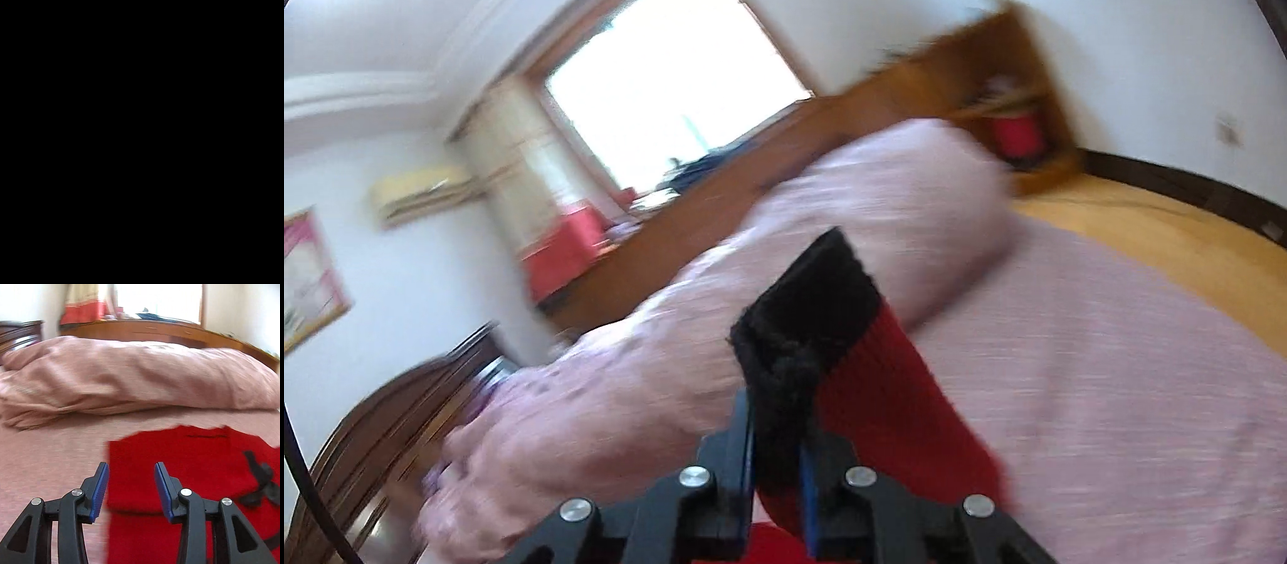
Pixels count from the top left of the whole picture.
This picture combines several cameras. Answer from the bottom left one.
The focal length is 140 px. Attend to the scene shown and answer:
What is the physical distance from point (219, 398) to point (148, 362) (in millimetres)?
254

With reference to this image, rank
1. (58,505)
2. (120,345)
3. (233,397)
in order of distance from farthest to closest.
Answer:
(233,397) > (120,345) > (58,505)

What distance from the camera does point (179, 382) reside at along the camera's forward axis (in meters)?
0.351

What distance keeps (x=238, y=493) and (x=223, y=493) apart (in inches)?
1.50

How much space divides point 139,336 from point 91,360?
1.765 meters

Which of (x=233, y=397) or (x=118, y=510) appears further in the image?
(x=233, y=397)

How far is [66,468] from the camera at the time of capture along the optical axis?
0.257 m

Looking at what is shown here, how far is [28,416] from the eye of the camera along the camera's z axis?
334 mm

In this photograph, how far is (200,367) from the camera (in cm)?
35.6

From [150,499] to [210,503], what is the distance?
0.162 m

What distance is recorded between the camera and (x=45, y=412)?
1.106ft

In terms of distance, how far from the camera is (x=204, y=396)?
0.388m

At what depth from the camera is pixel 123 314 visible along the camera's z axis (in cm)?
164.6

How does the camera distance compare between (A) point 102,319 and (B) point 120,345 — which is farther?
(A) point 102,319

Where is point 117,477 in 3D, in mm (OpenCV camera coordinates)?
(-40, 97, 240)

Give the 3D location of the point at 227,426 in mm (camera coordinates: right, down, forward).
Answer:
(254, 3, 351)

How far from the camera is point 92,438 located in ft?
1.053
